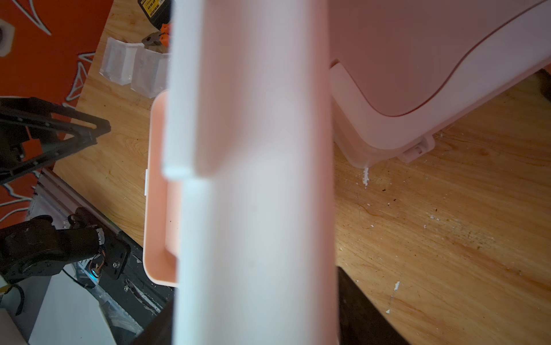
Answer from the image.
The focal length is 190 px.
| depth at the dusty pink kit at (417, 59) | 0.138 m |
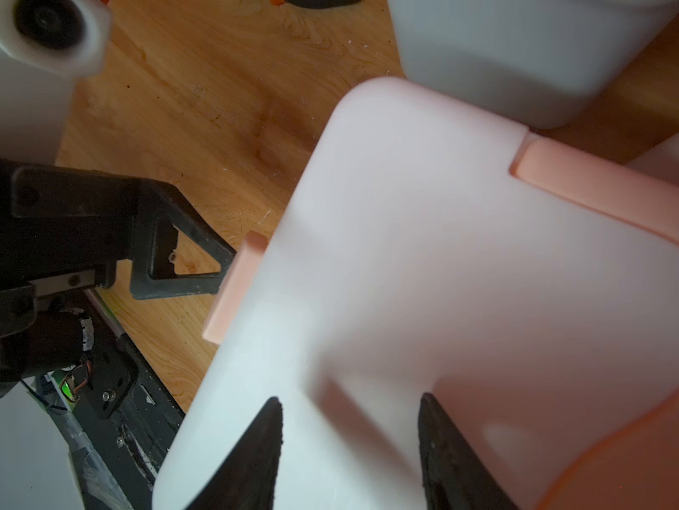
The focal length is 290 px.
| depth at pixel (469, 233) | 0.092 m |
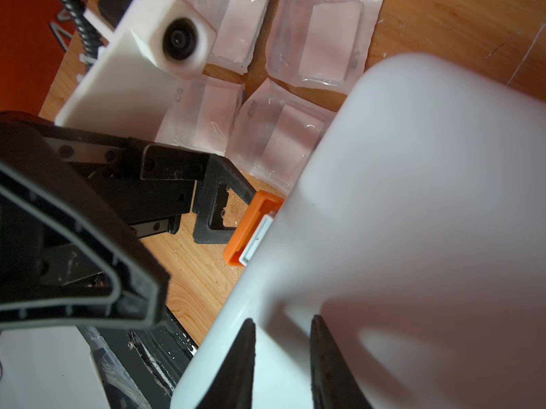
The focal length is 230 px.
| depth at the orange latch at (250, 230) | 0.131 m |
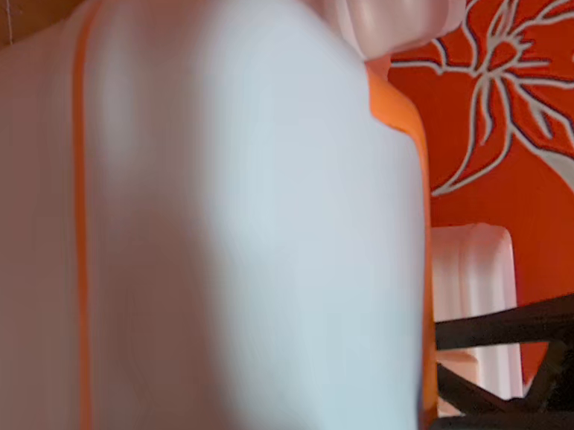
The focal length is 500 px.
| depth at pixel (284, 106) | 0.097 m |
